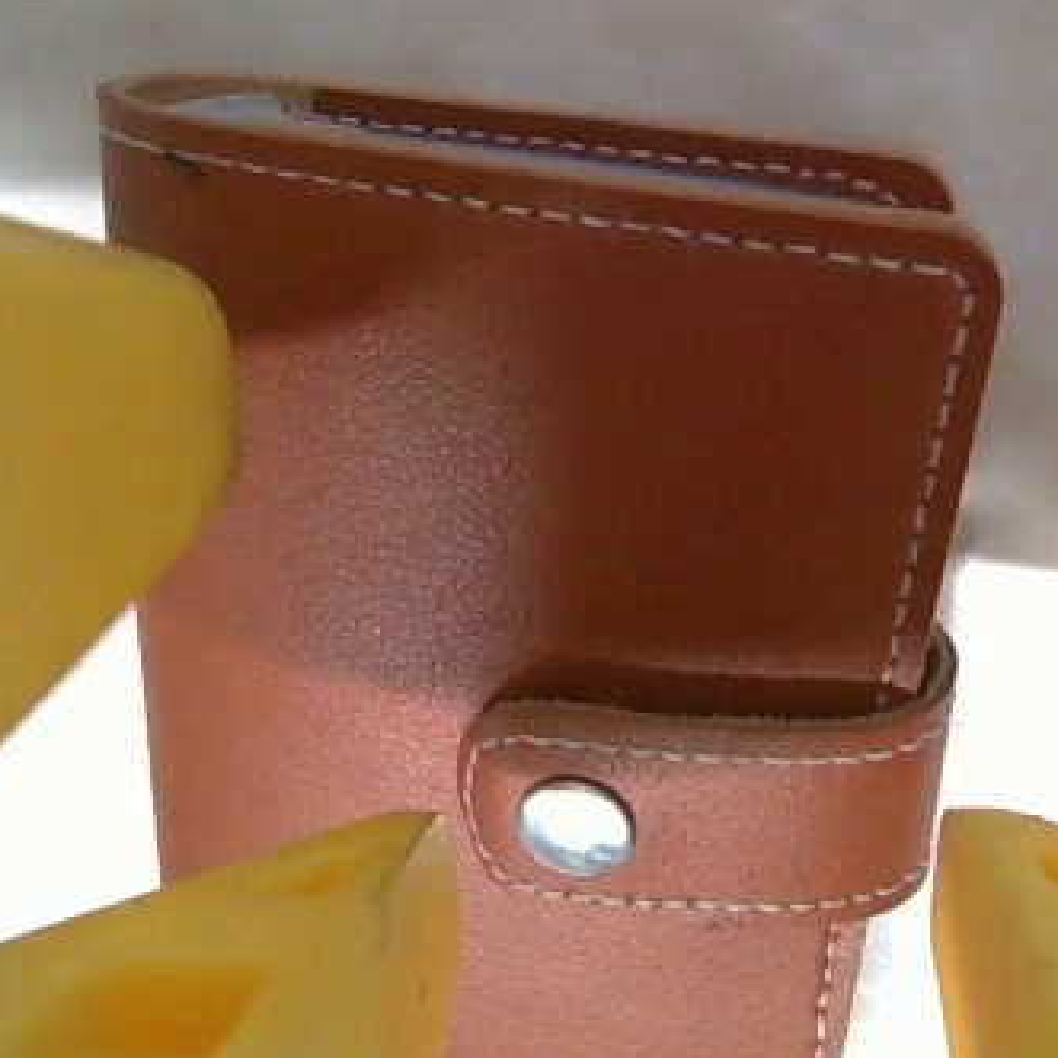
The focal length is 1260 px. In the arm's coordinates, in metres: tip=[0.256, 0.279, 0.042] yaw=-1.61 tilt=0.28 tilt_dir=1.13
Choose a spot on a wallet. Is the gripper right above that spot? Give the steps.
Wallet: pixel (570, 564)
Spot straight below the gripper: (718, 808)
Error right in the picture ≈ -0.013 m
Error up in the picture ≈ 0.019 m
Picture right, in the arm's axes = (cos(yaw), sin(yaw)) = (cos(-1.61), sin(-1.61)) = (-0.039, -0.999)
Picture up, in the arm's axes = (-sin(yaw), cos(yaw)) = (0.999, -0.039)
Move = error right × picture right + error up × picture up = -0.013 × (-0.039, -0.999) + 0.019 × (0.999, -0.039) = (0.019, 0.012) m
Target = tip + move = (0.256, 0.279) + (0.019, 0.012) = (0.275, 0.291) m
Distance to move = √(0.019² + 0.012²) = 0.022 m
Lined up (within 0.02 m)? 0.022 ≥ 0.02, so no
